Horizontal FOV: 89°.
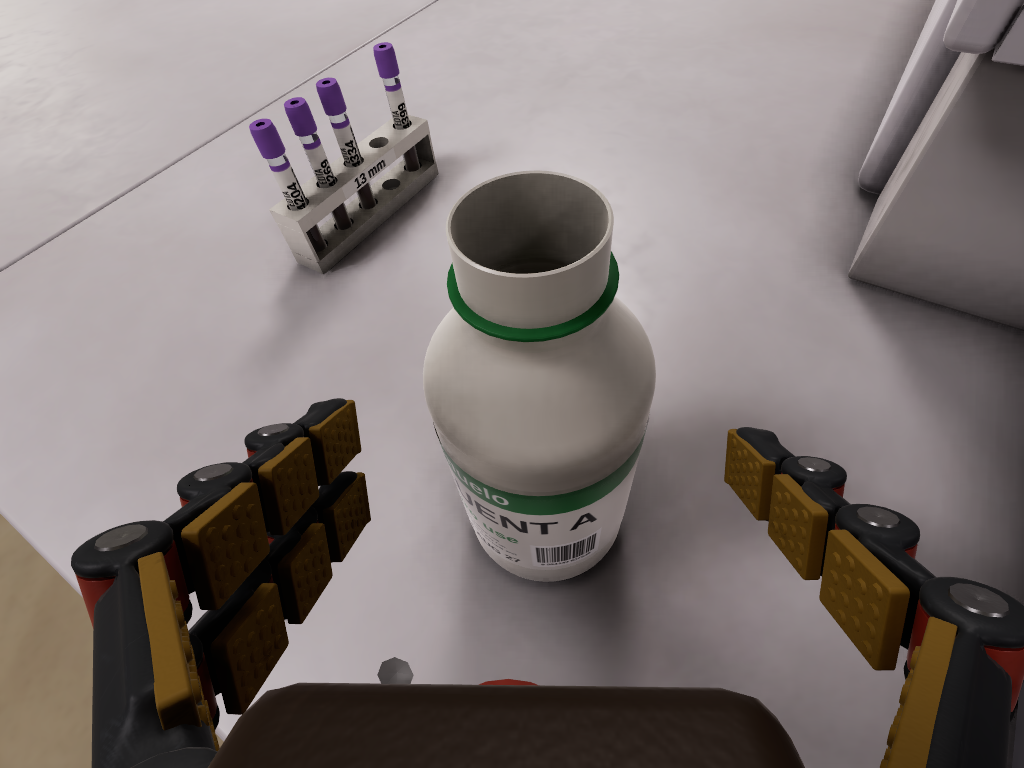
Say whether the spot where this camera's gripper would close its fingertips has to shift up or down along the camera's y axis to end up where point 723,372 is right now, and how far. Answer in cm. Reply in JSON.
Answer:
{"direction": "up", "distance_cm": 3.3}

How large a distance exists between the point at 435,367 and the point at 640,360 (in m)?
0.065

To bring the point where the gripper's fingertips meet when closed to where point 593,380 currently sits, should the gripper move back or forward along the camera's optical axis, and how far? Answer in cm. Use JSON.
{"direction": "back", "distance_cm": 1.8}

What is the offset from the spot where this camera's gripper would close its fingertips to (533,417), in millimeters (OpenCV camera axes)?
(-3, -17, -18)

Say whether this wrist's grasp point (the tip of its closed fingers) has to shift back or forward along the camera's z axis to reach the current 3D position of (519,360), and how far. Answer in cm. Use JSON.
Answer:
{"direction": "back", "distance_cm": 2.4}

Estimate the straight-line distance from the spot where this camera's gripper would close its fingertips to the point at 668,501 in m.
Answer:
0.141

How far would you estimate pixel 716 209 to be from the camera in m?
0.418

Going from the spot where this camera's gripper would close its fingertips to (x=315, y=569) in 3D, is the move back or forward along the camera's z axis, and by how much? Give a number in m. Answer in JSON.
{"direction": "back", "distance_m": 0.026}

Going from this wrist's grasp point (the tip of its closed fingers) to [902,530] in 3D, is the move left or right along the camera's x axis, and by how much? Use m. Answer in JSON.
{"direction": "right", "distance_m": 0.071}

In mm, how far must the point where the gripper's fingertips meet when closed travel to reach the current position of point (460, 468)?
30

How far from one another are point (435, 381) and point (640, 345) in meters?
0.066

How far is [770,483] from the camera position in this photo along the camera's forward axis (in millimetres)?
142

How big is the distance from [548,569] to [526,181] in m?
0.169

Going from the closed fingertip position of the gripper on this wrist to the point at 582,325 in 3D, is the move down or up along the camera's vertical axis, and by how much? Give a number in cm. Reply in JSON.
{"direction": "up", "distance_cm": 4.1}

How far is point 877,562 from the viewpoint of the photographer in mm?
99

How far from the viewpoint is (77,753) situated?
97.5cm

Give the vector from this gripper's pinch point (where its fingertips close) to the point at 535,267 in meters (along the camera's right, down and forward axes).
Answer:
(-0.001, -0.066, 0.010)

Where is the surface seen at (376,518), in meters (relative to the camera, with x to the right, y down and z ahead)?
(-0.075, 0.074, 0.287)

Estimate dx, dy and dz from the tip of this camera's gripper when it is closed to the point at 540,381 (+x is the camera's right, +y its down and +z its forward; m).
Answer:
(-0.001, -0.027, -0.022)

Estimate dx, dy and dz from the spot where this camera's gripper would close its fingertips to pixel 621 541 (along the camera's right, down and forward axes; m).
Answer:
(0.048, 0.055, 0.103)
